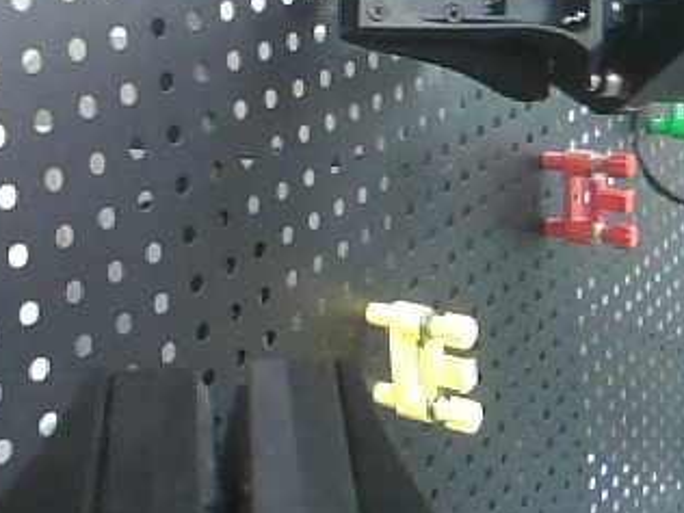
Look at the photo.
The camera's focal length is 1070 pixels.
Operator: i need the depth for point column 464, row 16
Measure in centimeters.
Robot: 33.2 centimeters
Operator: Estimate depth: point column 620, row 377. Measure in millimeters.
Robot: 629 millimeters
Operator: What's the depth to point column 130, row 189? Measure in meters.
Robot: 0.296 meters
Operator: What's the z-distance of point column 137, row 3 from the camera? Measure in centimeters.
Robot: 28.6 centimeters
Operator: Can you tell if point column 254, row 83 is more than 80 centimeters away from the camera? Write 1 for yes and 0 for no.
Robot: 0
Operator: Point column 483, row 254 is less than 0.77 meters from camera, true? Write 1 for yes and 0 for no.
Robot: 1
